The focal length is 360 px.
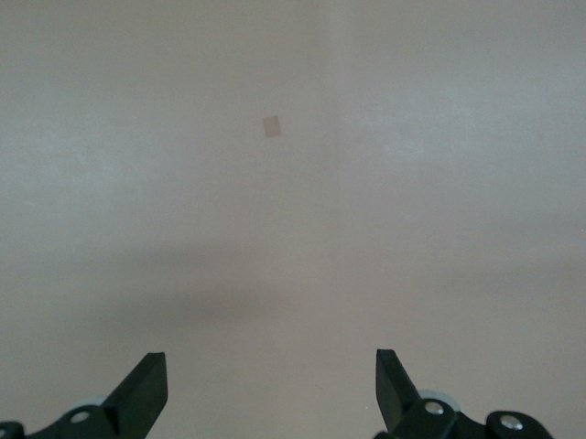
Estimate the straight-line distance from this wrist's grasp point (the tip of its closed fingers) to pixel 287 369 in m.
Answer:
0.440

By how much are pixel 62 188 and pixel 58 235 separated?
73 millimetres

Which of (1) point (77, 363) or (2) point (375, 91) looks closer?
(2) point (375, 91)

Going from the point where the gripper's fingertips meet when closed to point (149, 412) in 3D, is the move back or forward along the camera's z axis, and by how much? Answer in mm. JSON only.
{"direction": "back", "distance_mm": 31}

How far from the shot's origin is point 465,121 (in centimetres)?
52.0

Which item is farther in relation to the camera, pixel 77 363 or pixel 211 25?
pixel 77 363

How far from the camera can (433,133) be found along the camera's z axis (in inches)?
20.57

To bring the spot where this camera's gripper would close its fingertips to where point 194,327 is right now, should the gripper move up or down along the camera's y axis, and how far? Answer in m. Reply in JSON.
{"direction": "down", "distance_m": 0.104}

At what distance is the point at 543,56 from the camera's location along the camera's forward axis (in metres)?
0.508

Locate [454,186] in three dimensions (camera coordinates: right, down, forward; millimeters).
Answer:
(238, -56, 531)

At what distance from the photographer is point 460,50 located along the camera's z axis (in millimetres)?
508

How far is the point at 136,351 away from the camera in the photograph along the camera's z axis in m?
0.568

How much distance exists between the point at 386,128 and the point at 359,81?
0.258ft

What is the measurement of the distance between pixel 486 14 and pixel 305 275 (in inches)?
18.18

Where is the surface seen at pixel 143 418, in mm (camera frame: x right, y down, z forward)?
(-55, 71, 128)

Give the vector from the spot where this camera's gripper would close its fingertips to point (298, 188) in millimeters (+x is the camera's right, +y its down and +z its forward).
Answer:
(15, -114, 371)

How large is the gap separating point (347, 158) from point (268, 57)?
0.187m

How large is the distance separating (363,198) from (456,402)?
0.363 meters

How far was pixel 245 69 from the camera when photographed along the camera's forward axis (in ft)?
1.691

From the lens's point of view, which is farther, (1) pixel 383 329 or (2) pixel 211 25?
(1) pixel 383 329

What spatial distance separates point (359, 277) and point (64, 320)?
47.4 cm

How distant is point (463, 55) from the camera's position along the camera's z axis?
1.670 ft

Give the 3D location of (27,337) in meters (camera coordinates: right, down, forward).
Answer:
(-0.432, 0.183, 0.567)

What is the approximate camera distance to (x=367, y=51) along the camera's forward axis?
51.0 centimetres

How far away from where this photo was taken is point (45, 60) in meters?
0.517
